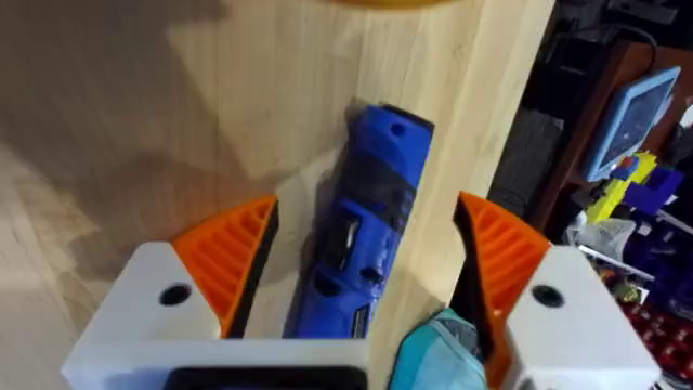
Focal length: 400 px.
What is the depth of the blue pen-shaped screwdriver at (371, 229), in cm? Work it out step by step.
True size ≈ 4.0 cm
Endpoints: (329, 217), (401, 238)
Size in pixels = √((401 - 329)² + (238 - 217)²) = 75 px
Distance = focal length · true size / size in pixels = 400 · 4.0 / 75 = 21.3 cm
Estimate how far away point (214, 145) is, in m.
0.16
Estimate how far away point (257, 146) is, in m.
0.17
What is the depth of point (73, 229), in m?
0.14
